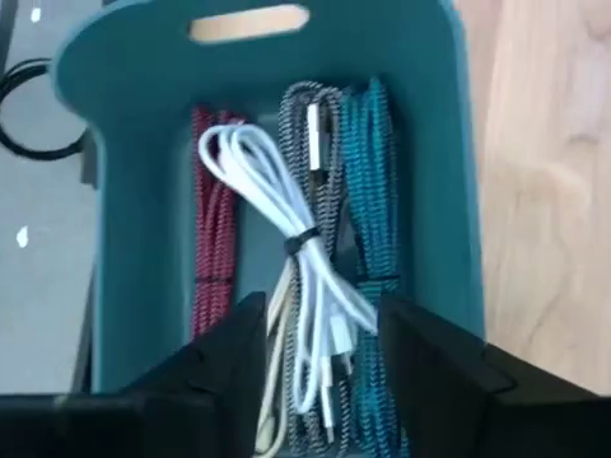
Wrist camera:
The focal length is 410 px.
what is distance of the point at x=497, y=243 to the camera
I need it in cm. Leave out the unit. 19.1
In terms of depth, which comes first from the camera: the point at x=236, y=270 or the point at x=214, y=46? point at x=214, y=46
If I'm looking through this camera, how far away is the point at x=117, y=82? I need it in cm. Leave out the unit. 16.4
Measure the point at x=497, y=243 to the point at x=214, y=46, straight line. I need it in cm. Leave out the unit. 14.9
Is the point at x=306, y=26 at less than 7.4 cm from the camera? no
